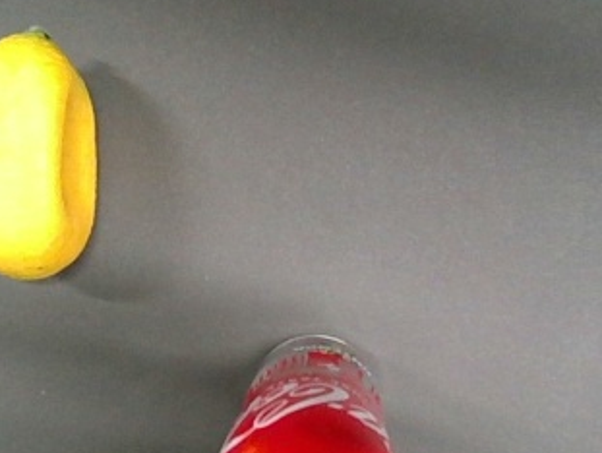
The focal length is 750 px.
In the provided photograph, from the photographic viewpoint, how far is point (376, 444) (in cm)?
18.3

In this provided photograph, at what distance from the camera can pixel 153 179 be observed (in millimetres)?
300

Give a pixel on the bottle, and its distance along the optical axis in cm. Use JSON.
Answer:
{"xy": [312, 452], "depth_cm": 16.8}

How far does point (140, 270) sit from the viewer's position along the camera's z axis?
30.0 centimetres

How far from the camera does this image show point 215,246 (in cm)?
30.0

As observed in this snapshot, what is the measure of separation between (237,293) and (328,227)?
0.148 feet

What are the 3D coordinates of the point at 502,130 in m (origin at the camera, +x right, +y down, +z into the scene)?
(0.081, -0.039, 0.300)

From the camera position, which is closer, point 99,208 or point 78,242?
point 78,242

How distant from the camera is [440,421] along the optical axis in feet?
0.992

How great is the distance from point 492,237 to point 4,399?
0.681 ft

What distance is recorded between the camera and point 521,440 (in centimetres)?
30.3

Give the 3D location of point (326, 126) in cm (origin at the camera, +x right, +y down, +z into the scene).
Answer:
(1.0, -3.9, 30.0)

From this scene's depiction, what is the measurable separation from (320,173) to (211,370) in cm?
9.1

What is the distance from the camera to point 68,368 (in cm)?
30.1

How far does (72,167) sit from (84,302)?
0.063 m

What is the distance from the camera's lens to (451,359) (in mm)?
302

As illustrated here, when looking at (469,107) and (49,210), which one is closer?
(49,210)

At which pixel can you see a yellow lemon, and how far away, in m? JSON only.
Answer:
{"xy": [16, 155], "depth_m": 0.246}

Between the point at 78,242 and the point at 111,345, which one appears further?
the point at 111,345
